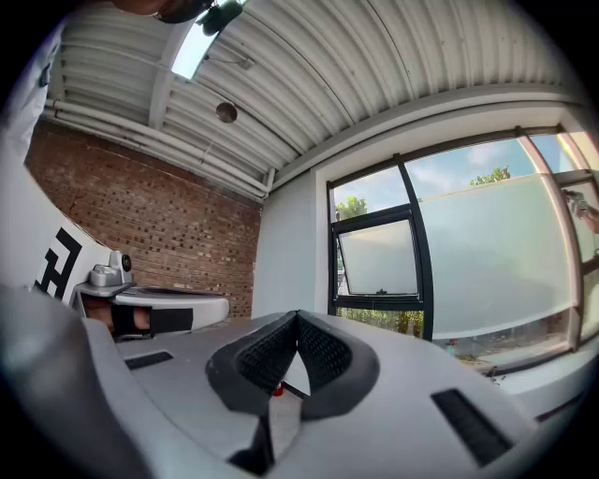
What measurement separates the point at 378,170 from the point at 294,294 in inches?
66.83

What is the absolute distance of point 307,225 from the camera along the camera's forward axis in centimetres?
154.8

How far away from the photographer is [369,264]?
1490mm

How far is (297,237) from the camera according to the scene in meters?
1.614

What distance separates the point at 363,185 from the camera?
5.102 ft

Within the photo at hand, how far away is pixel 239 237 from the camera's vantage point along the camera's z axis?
195.2cm

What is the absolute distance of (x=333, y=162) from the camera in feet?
4.973

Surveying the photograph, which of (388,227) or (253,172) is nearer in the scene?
(388,227)

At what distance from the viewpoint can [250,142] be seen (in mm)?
1563

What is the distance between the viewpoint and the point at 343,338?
0.066 meters

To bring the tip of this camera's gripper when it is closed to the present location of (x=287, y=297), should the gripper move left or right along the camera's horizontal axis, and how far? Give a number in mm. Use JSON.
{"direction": "left", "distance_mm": 112}

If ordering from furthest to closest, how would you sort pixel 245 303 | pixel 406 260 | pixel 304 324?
pixel 245 303, pixel 406 260, pixel 304 324

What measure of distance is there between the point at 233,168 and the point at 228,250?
41.68 inches

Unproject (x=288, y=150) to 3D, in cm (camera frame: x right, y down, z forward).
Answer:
(-13.5, -123.0, 171.7)

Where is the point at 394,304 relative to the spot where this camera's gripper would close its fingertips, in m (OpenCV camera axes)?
(0.824, 0.489, 0.909)

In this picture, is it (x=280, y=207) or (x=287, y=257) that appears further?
(x=280, y=207)

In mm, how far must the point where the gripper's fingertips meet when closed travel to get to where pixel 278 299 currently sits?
1616

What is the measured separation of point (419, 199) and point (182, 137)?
9.611 feet

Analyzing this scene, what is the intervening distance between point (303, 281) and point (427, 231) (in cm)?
125.8

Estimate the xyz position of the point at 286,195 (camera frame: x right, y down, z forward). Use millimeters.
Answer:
(-170, -649, 1973)

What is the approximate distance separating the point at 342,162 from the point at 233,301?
2.236m

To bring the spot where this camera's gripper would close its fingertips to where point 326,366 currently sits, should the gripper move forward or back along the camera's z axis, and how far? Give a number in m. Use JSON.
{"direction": "back", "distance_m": 0.038}

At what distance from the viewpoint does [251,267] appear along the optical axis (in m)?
2.025

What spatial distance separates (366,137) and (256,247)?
2.044 m

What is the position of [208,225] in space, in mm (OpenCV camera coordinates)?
(-1169, -197, 1644)

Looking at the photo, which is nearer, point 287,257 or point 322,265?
point 322,265

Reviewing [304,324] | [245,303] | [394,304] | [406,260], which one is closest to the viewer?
[304,324]
